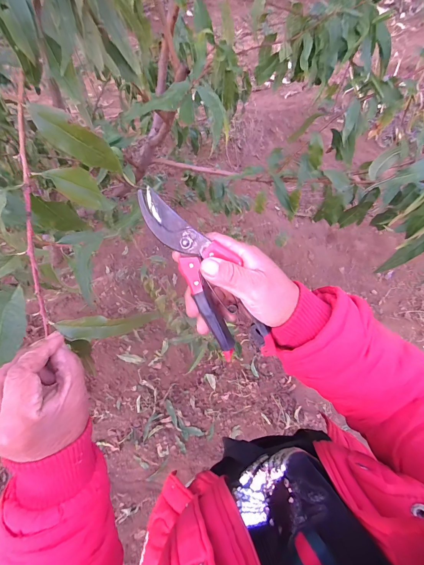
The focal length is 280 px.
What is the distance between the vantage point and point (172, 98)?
36.7 centimetres

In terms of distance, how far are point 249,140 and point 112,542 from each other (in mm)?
2214

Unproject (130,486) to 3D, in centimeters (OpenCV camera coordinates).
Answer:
(-33.8, 84.0, 115.6)

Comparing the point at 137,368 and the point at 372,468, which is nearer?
the point at 372,468

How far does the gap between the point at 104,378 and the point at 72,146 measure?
1280mm

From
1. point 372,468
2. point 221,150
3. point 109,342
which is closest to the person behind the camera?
point 372,468

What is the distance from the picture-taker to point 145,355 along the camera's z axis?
4.334ft

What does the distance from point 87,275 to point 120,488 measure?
1.07 m

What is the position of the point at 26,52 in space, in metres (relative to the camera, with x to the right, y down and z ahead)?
(-0.130, -0.161, 0.197)

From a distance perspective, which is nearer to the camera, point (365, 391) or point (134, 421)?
point (365, 391)

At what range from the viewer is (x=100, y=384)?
52.07 inches

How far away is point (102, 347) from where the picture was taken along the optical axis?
1.35m

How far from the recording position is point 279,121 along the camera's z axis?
2.25m

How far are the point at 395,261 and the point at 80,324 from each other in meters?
0.41

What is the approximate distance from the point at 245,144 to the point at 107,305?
4.837ft

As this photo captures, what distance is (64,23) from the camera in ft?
0.74

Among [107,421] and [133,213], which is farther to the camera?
[133,213]

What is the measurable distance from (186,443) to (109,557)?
1.02 m

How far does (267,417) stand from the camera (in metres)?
1.23

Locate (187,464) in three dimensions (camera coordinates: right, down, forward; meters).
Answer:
(-0.102, 0.751, 1.155)

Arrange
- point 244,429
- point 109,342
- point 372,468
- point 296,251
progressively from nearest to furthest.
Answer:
point 372,468 → point 244,429 → point 109,342 → point 296,251

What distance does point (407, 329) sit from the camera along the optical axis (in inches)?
56.86

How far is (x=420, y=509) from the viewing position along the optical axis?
0.603 ft
